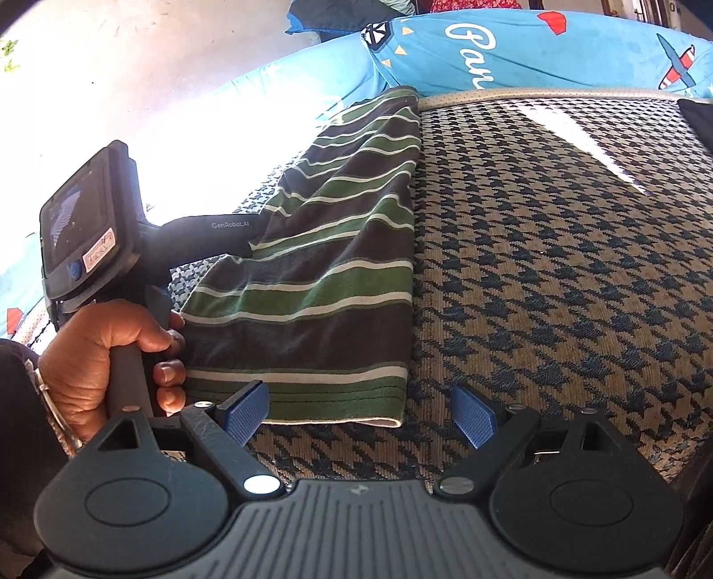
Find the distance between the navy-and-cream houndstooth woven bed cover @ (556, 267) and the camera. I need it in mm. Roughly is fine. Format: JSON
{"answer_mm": 182}

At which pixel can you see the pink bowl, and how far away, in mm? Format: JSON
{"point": null, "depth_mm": null}

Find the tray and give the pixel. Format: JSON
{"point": null}

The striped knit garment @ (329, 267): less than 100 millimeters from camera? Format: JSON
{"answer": false}

